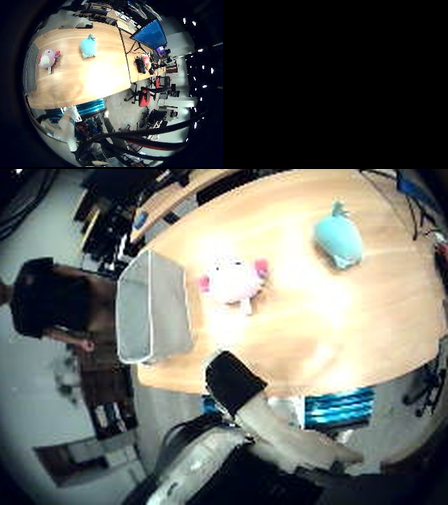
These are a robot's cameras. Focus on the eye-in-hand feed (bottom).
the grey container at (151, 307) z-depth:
320 mm
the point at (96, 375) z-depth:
1507 mm
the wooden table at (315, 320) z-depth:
292 mm
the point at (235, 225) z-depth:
375 mm
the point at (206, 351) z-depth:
429 mm
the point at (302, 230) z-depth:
285 mm
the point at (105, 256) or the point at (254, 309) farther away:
the point at (105, 256)
